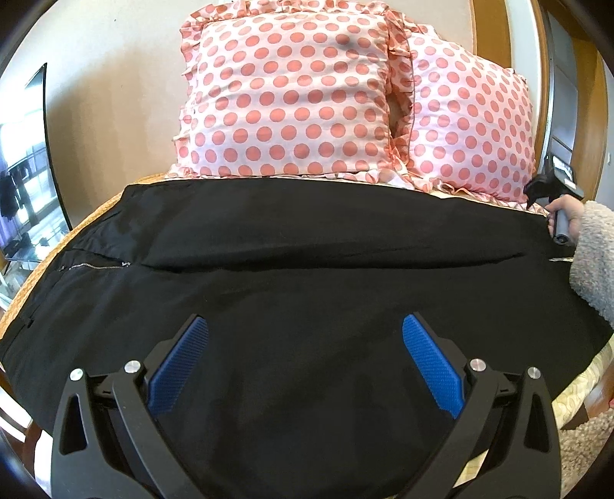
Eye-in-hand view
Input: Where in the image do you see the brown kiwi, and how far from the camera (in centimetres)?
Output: I can't find the brown kiwi in this picture.
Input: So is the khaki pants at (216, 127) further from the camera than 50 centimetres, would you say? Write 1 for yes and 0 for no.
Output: I can't spot any khaki pants.
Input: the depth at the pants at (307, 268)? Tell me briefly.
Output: It's about 21.7 centimetres away.
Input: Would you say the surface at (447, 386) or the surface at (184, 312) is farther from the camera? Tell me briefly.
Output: The surface at (184, 312), I'd say.
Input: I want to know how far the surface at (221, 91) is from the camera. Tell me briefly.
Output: I'd say 36.8 centimetres.
